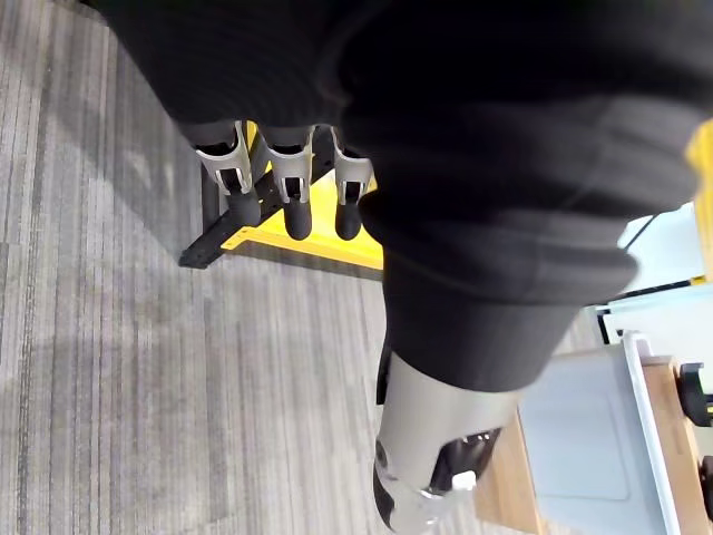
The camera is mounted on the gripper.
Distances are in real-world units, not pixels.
- Euclidean the spot at pixel column 550, row 484–the spot at pixel column 20, row 224: 1345 mm.
- 3D dist the spot at pixel column 313, row 441 to the spot at pixel column 281, row 387: 140 mm.
- closest between the spot at pixel column 550, row 484 and the spot at pixel column 33, row 147: The spot at pixel column 33, row 147.
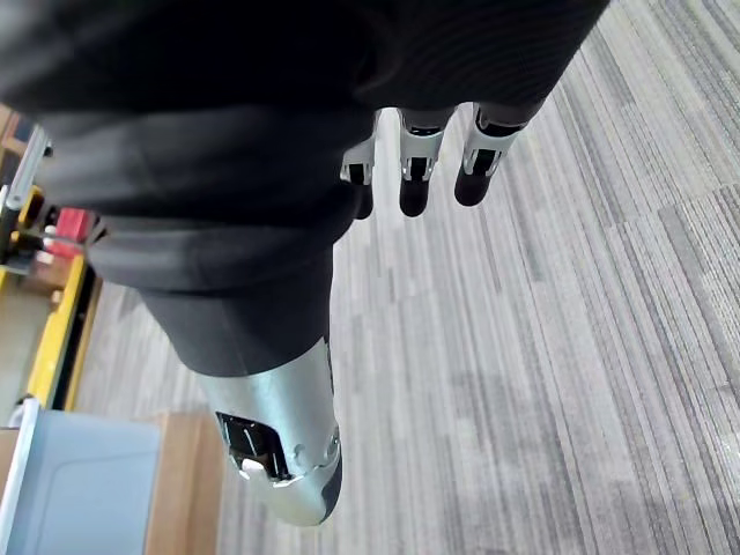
- Euclidean the spot at pixel column 664, row 132–the spot at pixel column 170, row 375: 1770 mm.
- 3D dist the spot at pixel column 433, row 406 to the spot at pixel column 584, row 330: 306 mm.
- closest between the spot at pixel column 433, row 406 and the spot at pixel column 426, row 243: The spot at pixel column 433, row 406.
